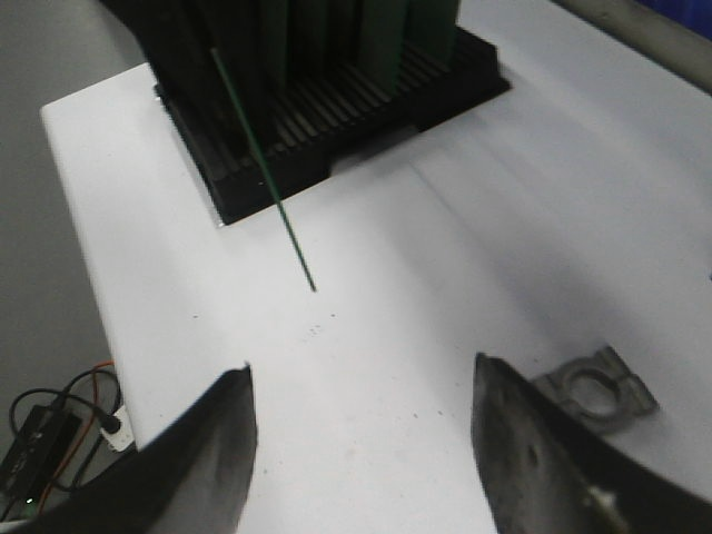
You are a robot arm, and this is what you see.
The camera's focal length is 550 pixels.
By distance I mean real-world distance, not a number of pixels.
the point at <175, 457>–the point at <565, 323> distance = 30.0 centimetres
the point at <412, 480> camera distance = 29.5 centimetres
the point at <175, 457> distance from lens = 8.0 centimetres
the point at <674, 57> camera range = 44.5 centimetres
the point at <565, 323> range from camera = 33.6 centimetres
the point at <39, 490> z distance from camera = 111.5 centimetres
the point at <604, 137> distance to camera = 42.1 centimetres
